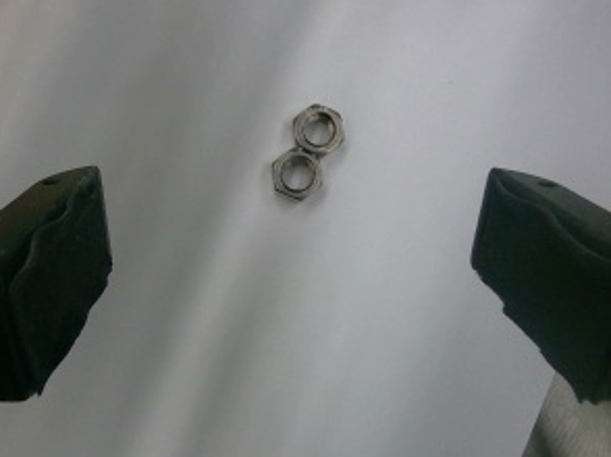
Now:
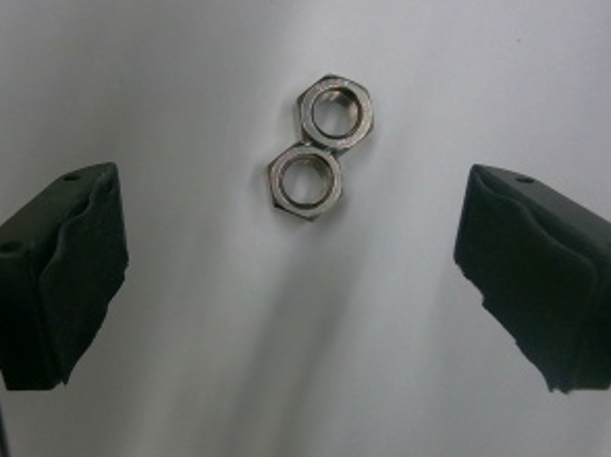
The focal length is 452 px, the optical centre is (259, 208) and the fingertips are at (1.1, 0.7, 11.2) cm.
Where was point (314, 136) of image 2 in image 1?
[304, 145]
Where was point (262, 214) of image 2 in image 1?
[268, 197]
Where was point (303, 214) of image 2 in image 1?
[296, 196]
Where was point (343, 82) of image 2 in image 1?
[324, 109]
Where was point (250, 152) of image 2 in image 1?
[260, 153]
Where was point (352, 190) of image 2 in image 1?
[330, 181]
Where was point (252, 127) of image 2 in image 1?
[261, 137]
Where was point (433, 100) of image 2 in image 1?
[387, 121]
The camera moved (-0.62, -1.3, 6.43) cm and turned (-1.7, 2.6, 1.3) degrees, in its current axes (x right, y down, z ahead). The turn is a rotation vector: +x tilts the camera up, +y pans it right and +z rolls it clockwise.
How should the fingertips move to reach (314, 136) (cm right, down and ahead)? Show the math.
Same point in image 1: (304, 145)
Lens distortion: small
Without the rotation = (304, 145) rotated by (1.7, -2.6, -1.3) degrees = (282, 131)
Shift in x = 282 - 314 = -32 px
Pixels from centre = 282 - 259 = 23 px
Depth = (focal length * move right - pixels from centre * move ahead) / shift = (452 * (-0.62) - 23 * 6.43) / (-32) = (-280.24 - 147.89) / (-32) = -428.13 / (-32) = 13.4 cm
Right of the camera = (x - centre x) * depth / focal length = (314 - 259) * 13.4 / 452 = 1.6 cm
Down from the camera = (y - centre y) * depth / focal length = (136 - 208) * 13.4 / 452 = -2.1 cm
Offset = (right, down, depth) - fingertips = (1.6, -2.1, 13.4) - (1.1, 0.7, 11.2) = (0.5, -2.8, 2.2) cm
Would closing now pinch that exact spot? no
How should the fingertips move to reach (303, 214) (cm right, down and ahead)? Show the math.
Same point in image 1: (296, 196)
Lens distortion: small
Without the rotation = (296, 196) rotated by (1.7, -2.6, -1.3) degrees = (275, 182)
Shift in y = 182 - 214 = -32 px
Pixels from centre = 182 - 208 = -26 px
Depth = (focal length * move down - pixels from centre * move ahead) / shift = (452 * (-1.3) - (-26) * 6.43) / (-32) = (-587.6 - (-167.18)) / (-32) = -420.42 / (-32) = 13.1 cm
Right of the camera = (x - centre x) * depth / focal length = (303 - 259) * 13.1 / 452 = 1.3 cm
Down from the camera = (y - centre y) * depth / focal length = (214 - 208) * 13.1 / 452 = 0.2 cm
Offset = (right, down, depth) - fingertips = (1.3, 0.2, 13.1) - (1.1, 0.7, 11.2) = (0.2, -0.5, 1.9) cm
Would closing now pinch that exact spot? no
